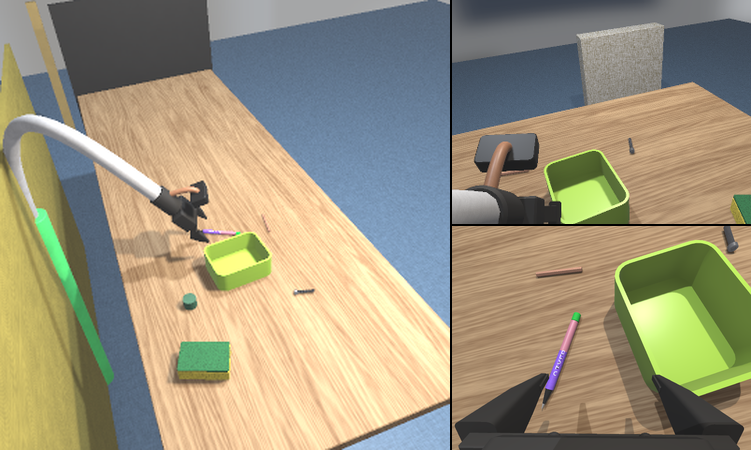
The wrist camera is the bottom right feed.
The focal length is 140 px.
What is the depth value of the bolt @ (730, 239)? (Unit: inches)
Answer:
8.7 in.
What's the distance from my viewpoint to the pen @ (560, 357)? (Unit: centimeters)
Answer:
Roughly 18.2 cm from the viewpoint.
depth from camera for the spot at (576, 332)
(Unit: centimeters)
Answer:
Somewhere near 20.3 cm.
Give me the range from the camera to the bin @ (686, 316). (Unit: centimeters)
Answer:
Its depth is about 19.4 cm.
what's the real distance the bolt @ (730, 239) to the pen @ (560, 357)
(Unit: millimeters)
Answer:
The distance is about 317 mm.
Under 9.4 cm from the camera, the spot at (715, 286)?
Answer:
no
